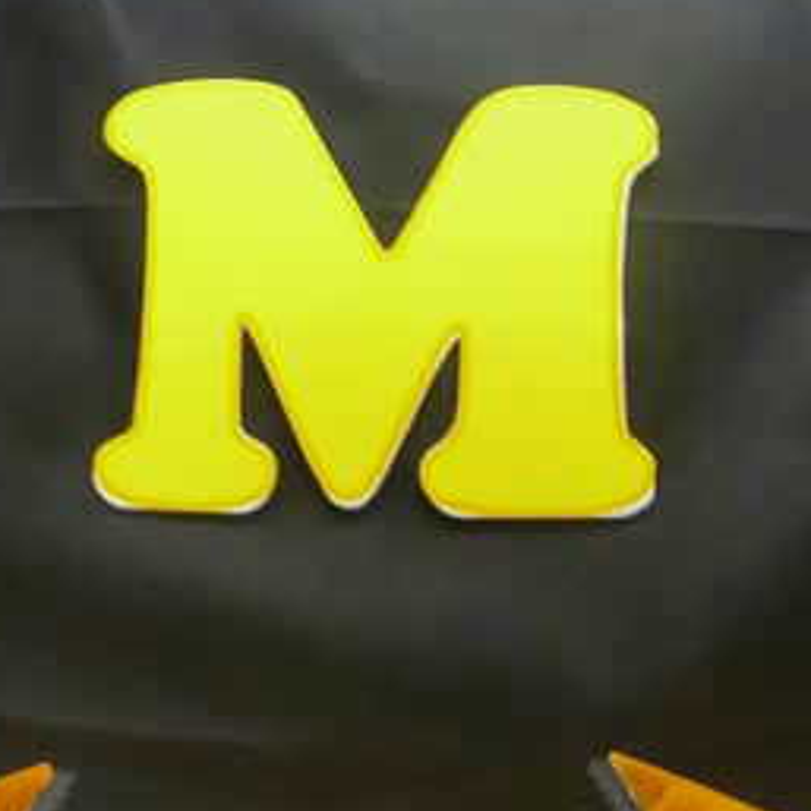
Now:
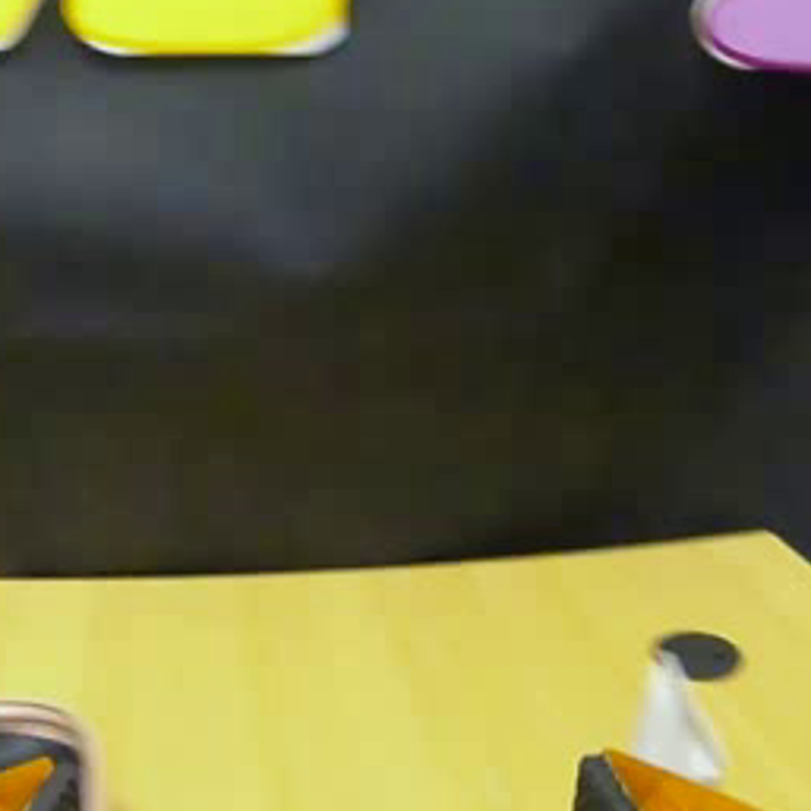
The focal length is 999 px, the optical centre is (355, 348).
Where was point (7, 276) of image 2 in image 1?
[356, 696]
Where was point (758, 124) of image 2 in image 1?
out of view
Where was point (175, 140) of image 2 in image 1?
[505, 587]
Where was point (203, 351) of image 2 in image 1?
[522, 758]
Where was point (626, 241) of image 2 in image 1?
out of view
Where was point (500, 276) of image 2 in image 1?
[772, 685]
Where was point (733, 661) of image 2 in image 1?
out of view
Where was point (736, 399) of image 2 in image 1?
out of view
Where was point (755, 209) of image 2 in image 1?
out of view
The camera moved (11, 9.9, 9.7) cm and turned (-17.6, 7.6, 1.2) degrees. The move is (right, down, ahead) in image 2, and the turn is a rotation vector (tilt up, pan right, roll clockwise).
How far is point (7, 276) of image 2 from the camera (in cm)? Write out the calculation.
In image 1: (356, 696)
Lens distortion: too large to triangulate
Depth ~ 50.7 cm
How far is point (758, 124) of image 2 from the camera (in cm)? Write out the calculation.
In image 1: out of view, so can't triangulate
Depth ~ 55.7 cm
